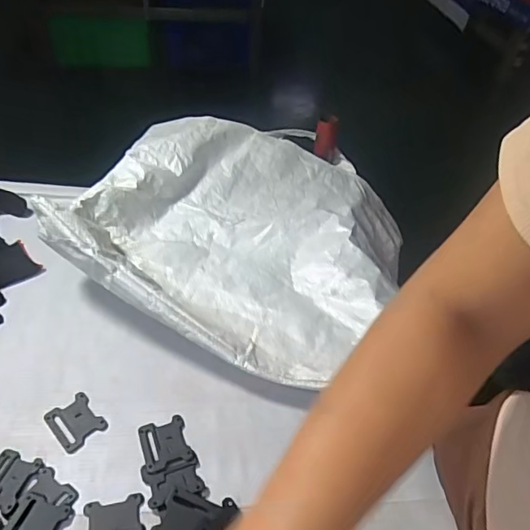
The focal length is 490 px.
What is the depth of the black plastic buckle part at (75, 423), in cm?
48.3
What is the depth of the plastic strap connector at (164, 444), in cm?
47.3
